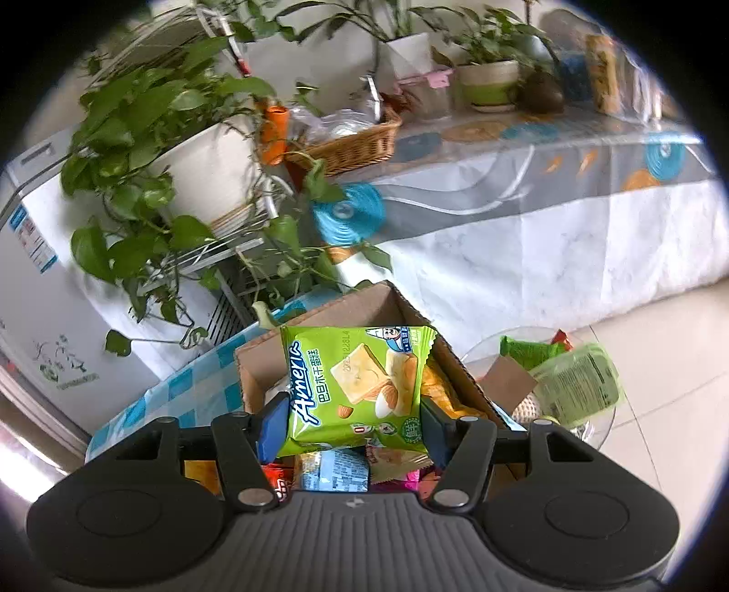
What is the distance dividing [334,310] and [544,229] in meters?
0.363

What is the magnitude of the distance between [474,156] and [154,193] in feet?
1.347

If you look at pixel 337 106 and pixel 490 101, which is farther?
pixel 337 106

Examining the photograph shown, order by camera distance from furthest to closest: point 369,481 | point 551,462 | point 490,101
point 490,101
point 369,481
point 551,462

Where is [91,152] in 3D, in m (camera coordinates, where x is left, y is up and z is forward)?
(0.318, 0.193, 0.284)

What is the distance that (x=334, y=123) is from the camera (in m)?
0.477

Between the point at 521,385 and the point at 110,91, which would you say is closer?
the point at 110,91

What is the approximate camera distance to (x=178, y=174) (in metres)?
0.358

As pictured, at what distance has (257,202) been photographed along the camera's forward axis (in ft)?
1.455

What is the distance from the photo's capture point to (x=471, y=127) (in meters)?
0.510

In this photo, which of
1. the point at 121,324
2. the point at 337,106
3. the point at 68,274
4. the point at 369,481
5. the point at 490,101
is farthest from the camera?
the point at 337,106

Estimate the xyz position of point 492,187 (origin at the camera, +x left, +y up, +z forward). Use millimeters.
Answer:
(-197, 176, 430)

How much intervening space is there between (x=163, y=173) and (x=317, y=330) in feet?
0.960

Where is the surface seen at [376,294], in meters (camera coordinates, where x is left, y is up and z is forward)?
(-0.025, 0.018, 0.367)

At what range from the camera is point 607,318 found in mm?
597

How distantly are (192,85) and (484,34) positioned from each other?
519 millimetres

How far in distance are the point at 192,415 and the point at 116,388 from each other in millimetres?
260

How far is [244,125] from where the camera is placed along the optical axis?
40.7cm

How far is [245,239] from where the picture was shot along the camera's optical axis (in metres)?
0.423

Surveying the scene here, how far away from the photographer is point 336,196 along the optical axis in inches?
17.31

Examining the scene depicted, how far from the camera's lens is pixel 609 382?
37.0 centimetres

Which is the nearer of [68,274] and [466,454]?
[466,454]

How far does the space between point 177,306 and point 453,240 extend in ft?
1.706
